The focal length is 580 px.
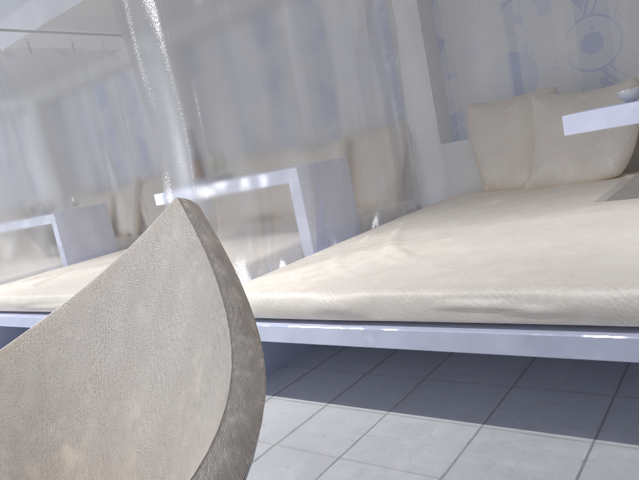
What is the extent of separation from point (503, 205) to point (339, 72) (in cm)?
100

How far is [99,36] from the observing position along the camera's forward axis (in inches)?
177

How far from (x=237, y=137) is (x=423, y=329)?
1.15 m

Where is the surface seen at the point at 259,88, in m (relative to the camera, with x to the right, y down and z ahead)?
(-0.25, -0.62, 2.39)

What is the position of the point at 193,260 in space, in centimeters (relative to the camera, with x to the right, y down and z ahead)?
(-20, 3, 94)

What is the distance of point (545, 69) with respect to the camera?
324cm

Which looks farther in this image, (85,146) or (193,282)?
(85,146)

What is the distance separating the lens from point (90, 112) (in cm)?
422

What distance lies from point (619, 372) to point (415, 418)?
1.99ft

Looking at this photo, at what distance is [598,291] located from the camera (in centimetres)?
121

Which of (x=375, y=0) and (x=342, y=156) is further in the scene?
(x=375, y=0)

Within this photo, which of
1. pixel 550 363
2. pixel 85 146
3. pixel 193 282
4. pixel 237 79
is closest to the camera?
pixel 193 282

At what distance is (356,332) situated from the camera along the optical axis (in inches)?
63.0

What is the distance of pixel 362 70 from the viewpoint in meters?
3.02

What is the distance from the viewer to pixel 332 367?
2.18 metres

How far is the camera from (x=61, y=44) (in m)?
4.47

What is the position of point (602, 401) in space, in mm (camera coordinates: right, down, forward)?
(753, 430, 1543)

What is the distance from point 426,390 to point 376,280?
427 mm

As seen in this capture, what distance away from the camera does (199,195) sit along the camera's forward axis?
2.05 meters

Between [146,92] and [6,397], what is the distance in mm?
1229

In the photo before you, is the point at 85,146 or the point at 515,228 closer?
the point at 515,228

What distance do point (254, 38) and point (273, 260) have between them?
0.92m

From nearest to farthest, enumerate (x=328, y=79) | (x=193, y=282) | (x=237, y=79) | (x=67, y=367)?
1. (x=193, y=282)
2. (x=67, y=367)
3. (x=237, y=79)
4. (x=328, y=79)
